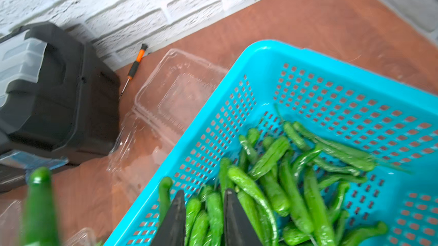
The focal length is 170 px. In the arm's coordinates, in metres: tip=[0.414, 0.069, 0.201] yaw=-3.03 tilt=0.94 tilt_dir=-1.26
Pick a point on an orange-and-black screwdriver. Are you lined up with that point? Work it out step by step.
Orange-and-black screwdriver: at (135, 68)
Going straight down, the gripper lands at: (241, 196)
Error right in the picture: about -0.237 m
Error up in the picture: about 0.258 m
Picture right, in the arm's axes = (cos(yaw), sin(yaw)) = (cos(-3.03), sin(-3.03)) = (-0.994, -0.111)
Picture up, in the arm's axes = (-sin(yaw), cos(yaw)) = (0.111, -0.994)
Move = error right * picture right + error up * picture up = -0.237 * (-0.994, -0.111) + 0.258 * (0.111, -0.994) = (0.264, -0.230) m
Target = tip + move = (0.414, 0.069) + (0.264, -0.230) = (0.678, -0.161) m
Distance to move = sqrt(0.264^2 + (-0.230)^2) = 0.350 m
Lined up (within 0.02 m)? 0.350 >= 0.02, so no
